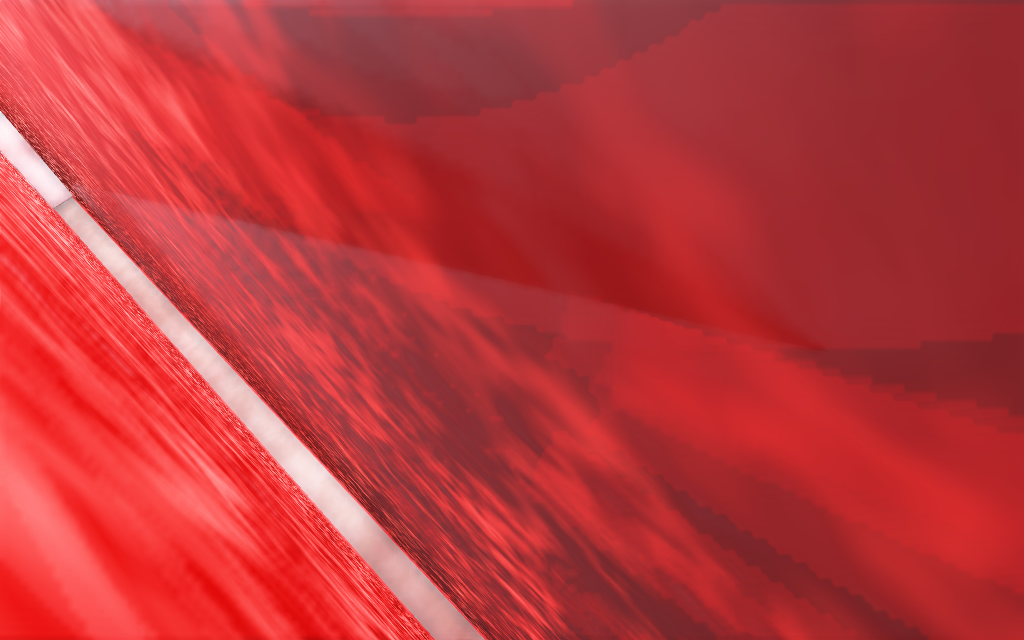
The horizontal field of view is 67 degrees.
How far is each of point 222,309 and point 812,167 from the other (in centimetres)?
93.1

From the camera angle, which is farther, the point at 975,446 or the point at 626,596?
the point at 626,596

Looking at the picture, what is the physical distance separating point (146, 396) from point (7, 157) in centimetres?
278.0

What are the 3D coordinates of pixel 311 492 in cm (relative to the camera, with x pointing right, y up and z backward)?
(-47.1, -40.5, -181.5)

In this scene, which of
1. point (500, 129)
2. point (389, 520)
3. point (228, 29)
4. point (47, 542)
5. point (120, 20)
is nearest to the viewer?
point (47, 542)

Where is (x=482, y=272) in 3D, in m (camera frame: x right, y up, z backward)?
(-0.007, 0.012, -0.187)

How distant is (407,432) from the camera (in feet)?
1.515

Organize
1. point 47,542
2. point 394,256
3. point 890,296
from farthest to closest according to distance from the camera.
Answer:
point 394,256 > point 890,296 > point 47,542

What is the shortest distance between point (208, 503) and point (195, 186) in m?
0.318

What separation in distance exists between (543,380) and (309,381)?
544 millimetres

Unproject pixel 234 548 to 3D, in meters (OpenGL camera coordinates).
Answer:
(-0.053, -0.044, -0.148)

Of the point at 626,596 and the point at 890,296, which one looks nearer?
the point at 890,296

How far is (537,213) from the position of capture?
0.145 m

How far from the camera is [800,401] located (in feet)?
0.396

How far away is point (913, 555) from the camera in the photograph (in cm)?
12.6

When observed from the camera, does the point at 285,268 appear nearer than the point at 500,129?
No

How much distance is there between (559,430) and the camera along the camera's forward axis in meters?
0.227

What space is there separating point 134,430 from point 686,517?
0.129m

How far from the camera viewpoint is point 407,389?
36.7cm

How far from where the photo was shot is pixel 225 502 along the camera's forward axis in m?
0.198

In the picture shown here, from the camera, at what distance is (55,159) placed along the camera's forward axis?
1707 mm

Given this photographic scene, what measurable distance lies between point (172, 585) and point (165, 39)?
23.6 cm

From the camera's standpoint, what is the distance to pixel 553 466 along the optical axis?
260 millimetres
